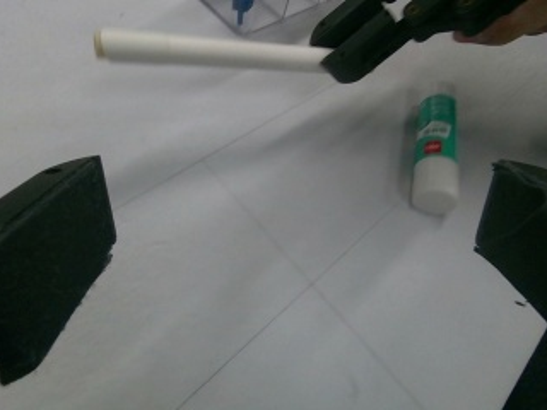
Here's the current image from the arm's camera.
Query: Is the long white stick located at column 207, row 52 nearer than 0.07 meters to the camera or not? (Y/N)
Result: N
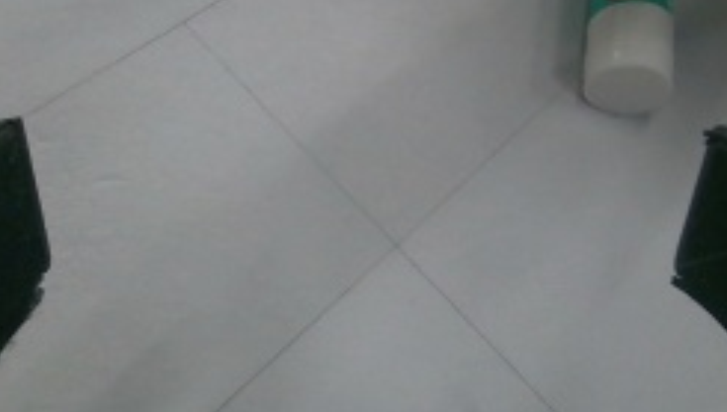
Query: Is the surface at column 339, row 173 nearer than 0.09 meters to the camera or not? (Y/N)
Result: N
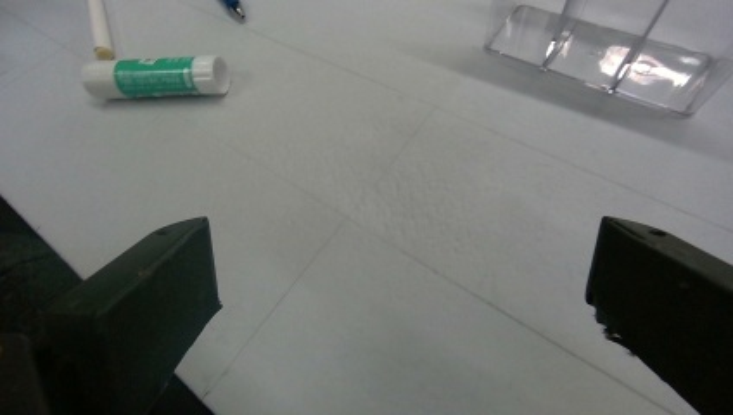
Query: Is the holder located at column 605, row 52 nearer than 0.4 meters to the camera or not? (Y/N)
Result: Y
